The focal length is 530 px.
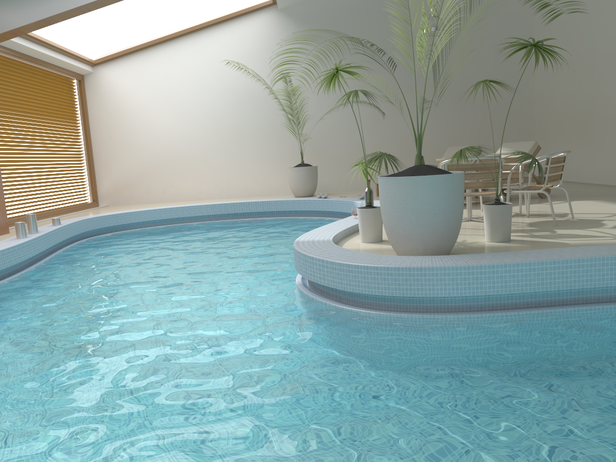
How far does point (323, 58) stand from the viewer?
1205cm

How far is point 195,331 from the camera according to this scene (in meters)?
3.51

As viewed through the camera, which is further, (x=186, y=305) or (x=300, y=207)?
(x=300, y=207)

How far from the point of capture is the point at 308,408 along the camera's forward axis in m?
2.34

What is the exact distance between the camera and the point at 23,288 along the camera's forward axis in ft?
17.1

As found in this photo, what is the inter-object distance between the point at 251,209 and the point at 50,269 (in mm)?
4471

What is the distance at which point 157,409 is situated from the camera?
2411 millimetres

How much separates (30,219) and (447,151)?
7344mm

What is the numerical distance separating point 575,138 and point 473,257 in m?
8.14

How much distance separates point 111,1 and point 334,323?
6.12 metres

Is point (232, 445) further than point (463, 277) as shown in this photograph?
No

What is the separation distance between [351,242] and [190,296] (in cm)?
161

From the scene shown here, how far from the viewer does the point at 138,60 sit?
39.7 ft

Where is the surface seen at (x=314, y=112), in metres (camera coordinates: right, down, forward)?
(0.16, -2.71, 12.22)

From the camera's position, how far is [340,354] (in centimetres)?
294

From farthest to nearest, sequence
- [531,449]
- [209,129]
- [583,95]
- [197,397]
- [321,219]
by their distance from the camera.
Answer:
[209,129] > [583,95] > [321,219] > [197,397] > [531,449]

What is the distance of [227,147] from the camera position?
486 inches

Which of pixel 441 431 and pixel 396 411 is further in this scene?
pixel 396 411

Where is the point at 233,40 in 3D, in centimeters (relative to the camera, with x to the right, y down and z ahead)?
(-167, -429, 1202)

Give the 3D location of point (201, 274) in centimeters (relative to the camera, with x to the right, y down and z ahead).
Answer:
(-106, 43, 535)

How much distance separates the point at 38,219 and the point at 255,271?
20.6 feet

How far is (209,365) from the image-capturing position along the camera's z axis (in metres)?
2.90

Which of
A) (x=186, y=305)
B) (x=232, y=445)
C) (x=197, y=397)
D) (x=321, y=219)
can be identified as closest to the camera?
(x=232, y=445)
